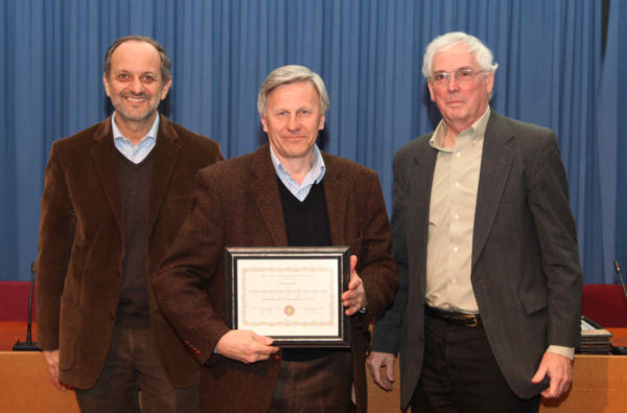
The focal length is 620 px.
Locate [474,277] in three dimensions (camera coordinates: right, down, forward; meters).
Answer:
(0.57, 0.25, 2.20)

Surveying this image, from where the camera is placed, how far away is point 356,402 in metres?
2.04

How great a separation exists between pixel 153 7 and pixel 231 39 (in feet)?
1.88

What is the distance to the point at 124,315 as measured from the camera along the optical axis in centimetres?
243

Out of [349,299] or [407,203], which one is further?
[407,203]

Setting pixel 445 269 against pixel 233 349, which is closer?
pixel 233 349

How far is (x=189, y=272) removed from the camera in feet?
6.56

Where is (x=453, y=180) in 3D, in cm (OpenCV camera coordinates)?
(52, -10, 234)

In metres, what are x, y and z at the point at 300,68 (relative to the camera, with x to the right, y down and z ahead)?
(-0.04, -0.45, 2.03)

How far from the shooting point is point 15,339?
11.2 feet

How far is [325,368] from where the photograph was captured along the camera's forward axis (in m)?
2.00

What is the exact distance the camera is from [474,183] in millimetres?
2287

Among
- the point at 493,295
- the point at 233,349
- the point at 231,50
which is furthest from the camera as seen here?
the point at 231,50

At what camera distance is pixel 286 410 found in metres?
1.96

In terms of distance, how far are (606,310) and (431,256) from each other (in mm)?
2491

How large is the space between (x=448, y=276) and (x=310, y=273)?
0.64 metres

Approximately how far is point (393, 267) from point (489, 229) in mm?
363

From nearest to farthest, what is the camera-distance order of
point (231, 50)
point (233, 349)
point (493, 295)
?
point (233, 349) → point (493, 295) → point (231, 50)

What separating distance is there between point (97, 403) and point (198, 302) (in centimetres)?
83

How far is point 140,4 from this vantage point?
14.0ft

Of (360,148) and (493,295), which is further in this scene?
(360,148)

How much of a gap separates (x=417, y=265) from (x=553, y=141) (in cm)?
67

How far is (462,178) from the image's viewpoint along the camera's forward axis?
2322mm
